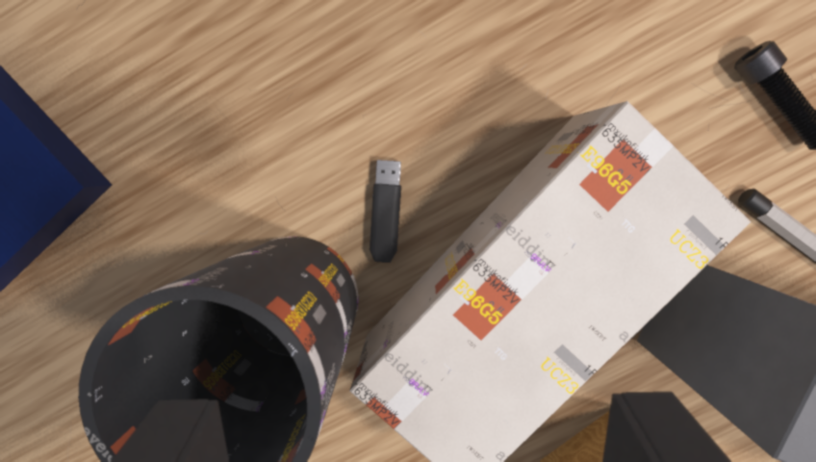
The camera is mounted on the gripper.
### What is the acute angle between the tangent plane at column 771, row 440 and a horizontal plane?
90°

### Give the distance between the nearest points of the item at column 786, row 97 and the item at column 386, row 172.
0.167 m

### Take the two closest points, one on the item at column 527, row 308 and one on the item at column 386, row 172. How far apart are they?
0.018 m

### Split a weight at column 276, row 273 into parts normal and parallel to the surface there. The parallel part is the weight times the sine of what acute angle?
89°

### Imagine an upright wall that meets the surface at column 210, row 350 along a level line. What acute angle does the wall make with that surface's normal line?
88°

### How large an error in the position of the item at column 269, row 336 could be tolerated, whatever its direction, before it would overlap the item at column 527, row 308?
0.007 m

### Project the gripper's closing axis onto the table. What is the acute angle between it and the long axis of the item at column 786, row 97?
50°

